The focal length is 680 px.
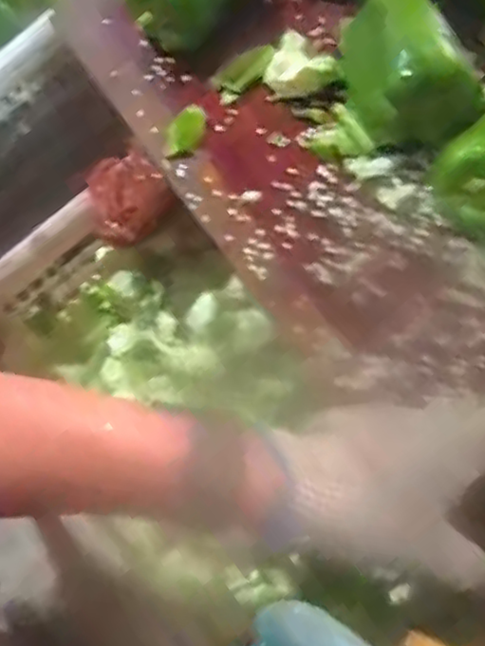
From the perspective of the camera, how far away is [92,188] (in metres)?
0.566

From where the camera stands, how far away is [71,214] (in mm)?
568

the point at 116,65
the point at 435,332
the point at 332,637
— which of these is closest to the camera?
the point at 332,637

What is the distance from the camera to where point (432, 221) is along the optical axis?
1.615 ft

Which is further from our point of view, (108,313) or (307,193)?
(108,313)

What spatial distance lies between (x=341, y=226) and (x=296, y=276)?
0.051m

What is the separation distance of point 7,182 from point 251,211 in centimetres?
38.5

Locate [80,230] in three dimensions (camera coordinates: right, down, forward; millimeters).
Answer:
(-136, -79, 565)

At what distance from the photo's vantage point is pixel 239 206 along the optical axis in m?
0.491

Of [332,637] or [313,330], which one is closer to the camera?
[332,637]

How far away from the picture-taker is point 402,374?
45.9 cm

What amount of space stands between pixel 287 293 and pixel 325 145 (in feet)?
0.388

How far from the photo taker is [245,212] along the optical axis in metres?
0.490

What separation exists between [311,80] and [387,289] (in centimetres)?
16.5

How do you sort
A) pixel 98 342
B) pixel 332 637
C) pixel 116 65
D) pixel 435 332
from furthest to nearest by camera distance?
pixel 98 342 → pixel 116 65 → pixel 435 332 → pixel 332 637

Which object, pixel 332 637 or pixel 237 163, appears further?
pixel 237 163

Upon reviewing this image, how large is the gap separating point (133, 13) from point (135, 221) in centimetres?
15.8

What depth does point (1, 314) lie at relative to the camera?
597 mm

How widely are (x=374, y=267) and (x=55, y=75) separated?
16.77 inches

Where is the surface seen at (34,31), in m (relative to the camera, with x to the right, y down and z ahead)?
(-0.190, -0.267, 0.612)

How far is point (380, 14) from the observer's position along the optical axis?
0.481m

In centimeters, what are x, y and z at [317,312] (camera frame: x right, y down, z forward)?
(5.2, -0.8, 47.6)

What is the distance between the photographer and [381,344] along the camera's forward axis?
18.40 inches
